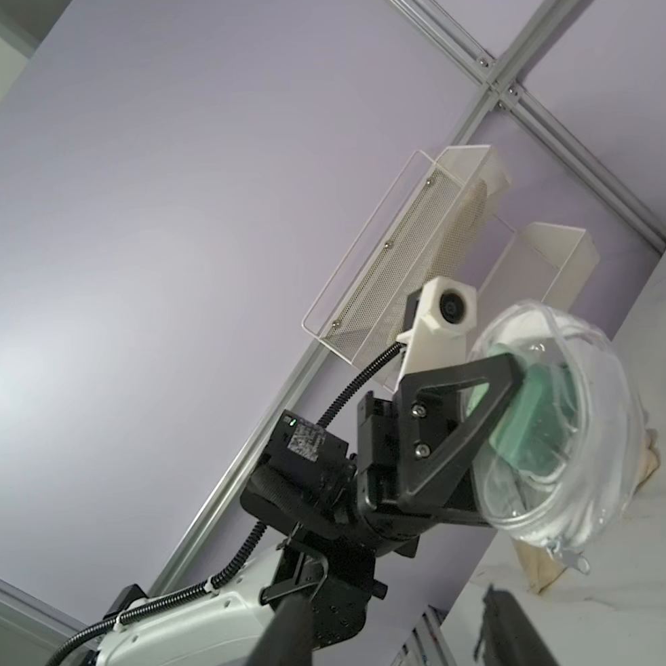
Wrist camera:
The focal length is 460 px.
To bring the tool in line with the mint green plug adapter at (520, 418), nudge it right.
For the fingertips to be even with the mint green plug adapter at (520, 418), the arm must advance 3.8 inches.
